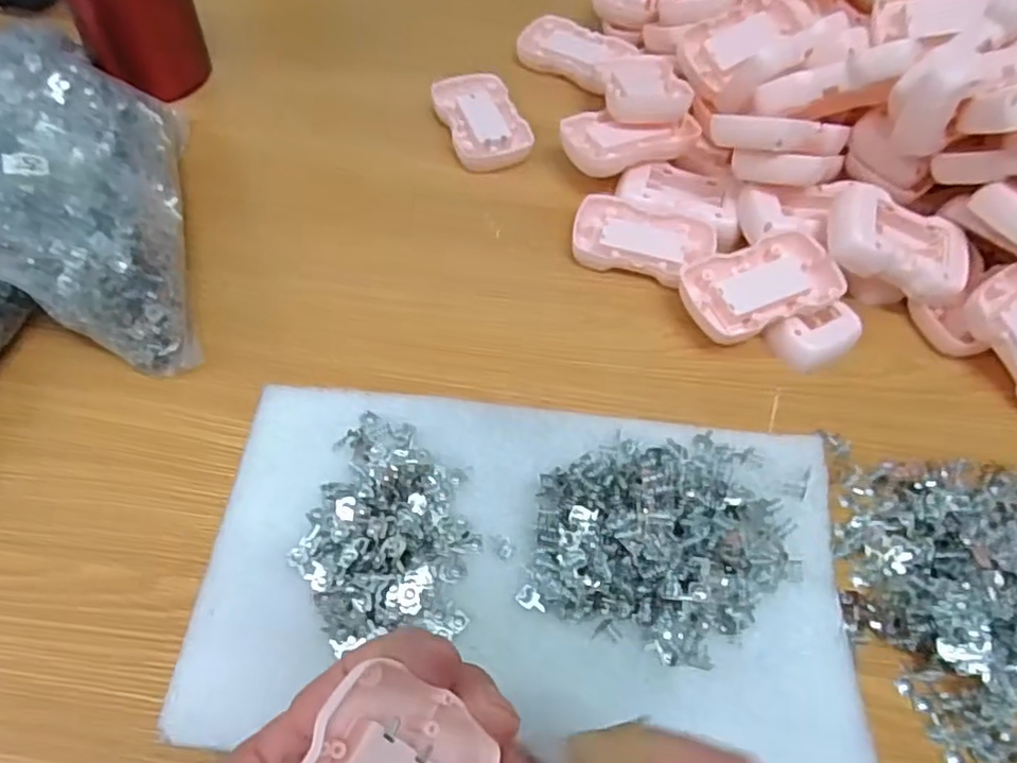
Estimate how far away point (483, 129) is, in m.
0.490
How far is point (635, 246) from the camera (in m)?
0.436
